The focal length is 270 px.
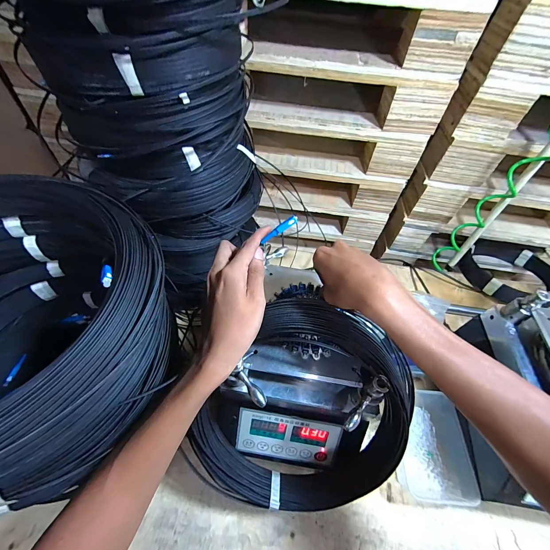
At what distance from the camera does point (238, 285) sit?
285 mm

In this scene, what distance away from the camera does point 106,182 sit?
1.531 feet

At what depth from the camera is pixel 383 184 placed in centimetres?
75.5

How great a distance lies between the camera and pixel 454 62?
20.88 inches

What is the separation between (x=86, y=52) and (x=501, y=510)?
958 millimetres

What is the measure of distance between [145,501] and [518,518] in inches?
25.00

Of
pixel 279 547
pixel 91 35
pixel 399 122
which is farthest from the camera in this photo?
pixel 399 122

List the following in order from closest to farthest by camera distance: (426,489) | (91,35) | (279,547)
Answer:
(91,35)
(279,547)
(426,489)

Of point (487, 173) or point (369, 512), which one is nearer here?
point (369, 512)

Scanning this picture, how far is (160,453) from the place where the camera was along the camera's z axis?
258mm

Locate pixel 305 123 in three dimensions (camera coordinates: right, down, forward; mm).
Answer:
(75, -373, 656)

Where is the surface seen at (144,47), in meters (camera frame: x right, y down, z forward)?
(-0.156, -0.272, 0.319)

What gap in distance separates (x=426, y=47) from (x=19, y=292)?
2.749 ft

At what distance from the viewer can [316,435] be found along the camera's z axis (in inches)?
15.71

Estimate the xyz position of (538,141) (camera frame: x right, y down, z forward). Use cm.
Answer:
(59.8, -30.3, 60.7)

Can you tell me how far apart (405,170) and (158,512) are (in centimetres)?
90.4

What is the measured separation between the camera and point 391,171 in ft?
2.35

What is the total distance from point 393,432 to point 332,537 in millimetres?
268

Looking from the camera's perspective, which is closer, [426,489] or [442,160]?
[426,489]

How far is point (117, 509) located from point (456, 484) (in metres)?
0.57

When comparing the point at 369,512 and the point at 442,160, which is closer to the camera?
the point at 369,512

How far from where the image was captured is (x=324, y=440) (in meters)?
0.40

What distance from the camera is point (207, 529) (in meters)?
0.44
